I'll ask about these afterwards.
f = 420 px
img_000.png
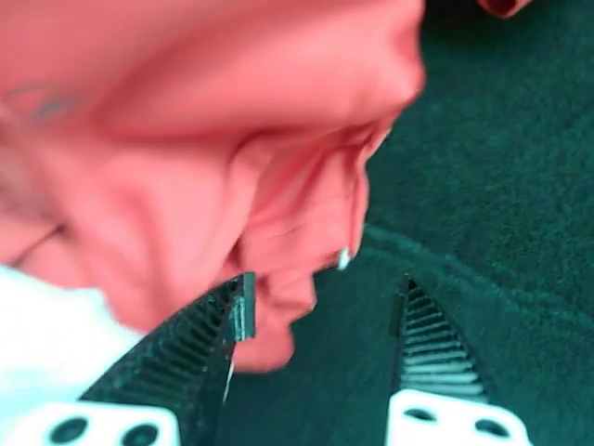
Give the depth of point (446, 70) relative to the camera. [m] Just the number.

0.135

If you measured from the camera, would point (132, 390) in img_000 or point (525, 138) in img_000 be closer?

point (132, 390) in img_000

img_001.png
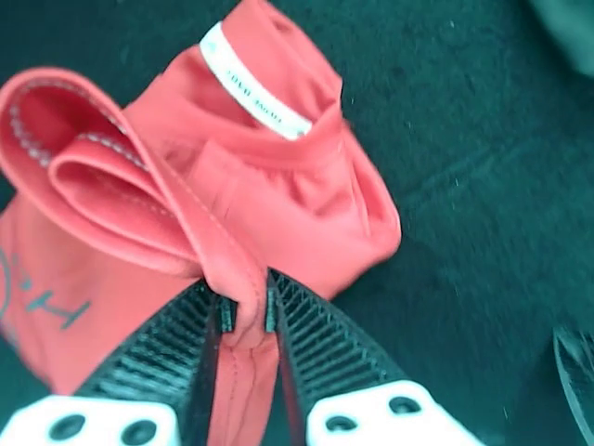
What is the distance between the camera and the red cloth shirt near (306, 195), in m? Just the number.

0.179

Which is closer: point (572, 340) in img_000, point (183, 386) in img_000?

point (183, 386) in img_000

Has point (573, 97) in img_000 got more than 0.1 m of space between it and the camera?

Yep.

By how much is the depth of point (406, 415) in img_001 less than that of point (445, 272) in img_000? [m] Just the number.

0.070

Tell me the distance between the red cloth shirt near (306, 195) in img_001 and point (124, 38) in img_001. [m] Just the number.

0.109

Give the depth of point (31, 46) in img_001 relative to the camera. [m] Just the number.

0.193

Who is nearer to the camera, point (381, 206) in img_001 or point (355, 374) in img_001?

point (355, 374) in img_001

